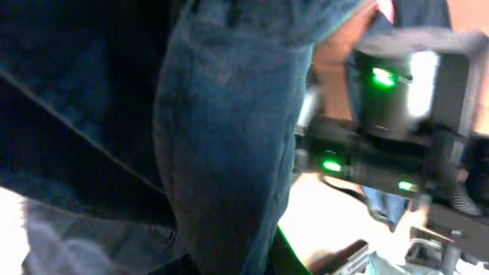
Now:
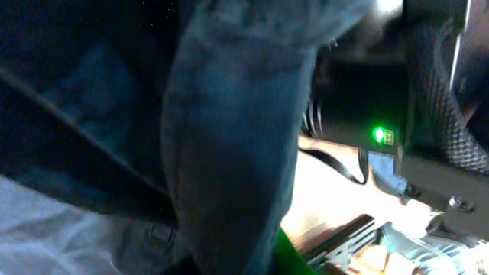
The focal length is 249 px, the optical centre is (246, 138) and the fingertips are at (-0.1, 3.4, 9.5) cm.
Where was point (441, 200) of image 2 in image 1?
[448, 231]
